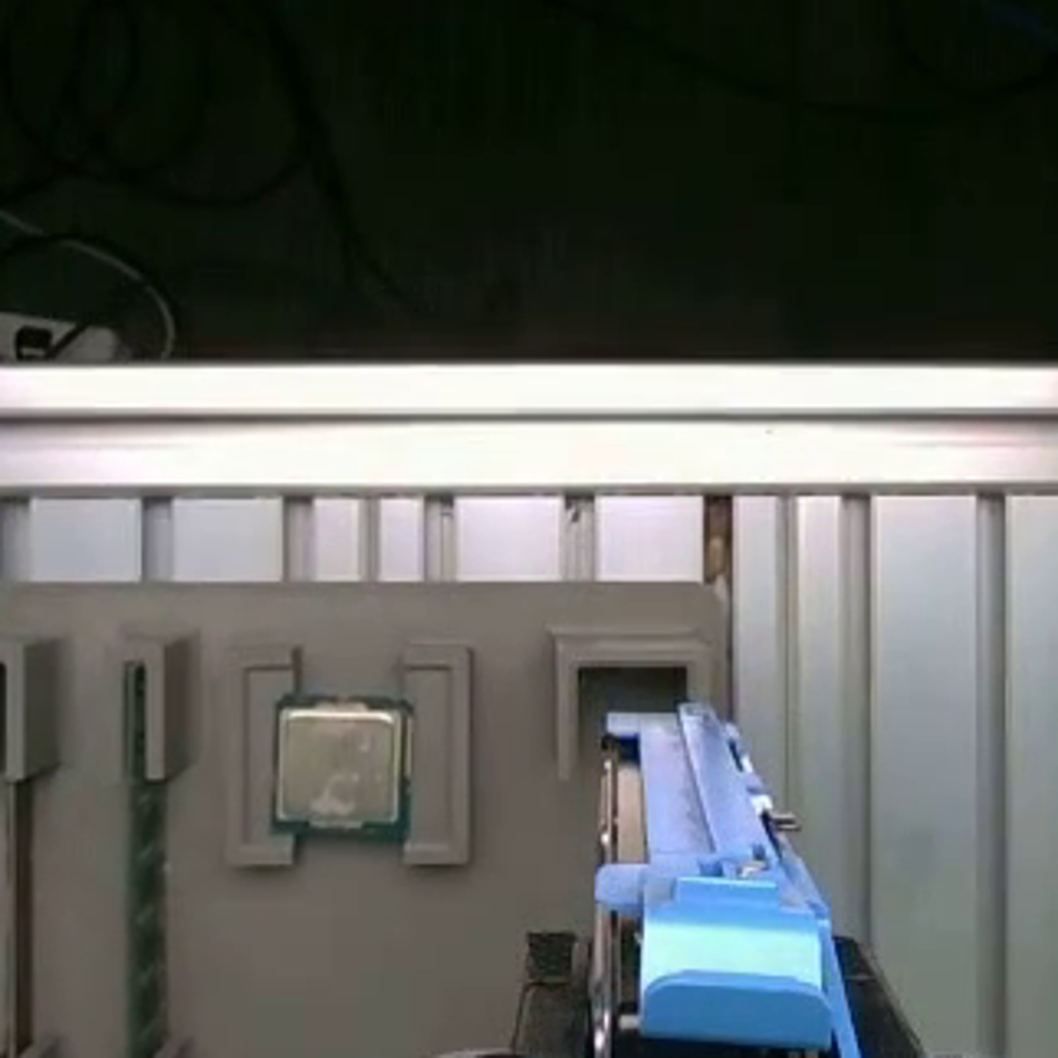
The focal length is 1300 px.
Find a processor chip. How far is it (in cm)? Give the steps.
Position in the image: (340, 767)
Endpoints: (273, 764), (405, 769)
Size in the image = √((405 − 273)² + (769 − 764)²) = 132 px
Physical size ≈ 3.5 cm
Depth = focal length × physical size / size in the image = 1300 × 3.5 / 132 = 34.5 cm
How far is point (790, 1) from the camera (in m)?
1.215
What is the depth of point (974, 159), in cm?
122.5
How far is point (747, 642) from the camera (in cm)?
37.6
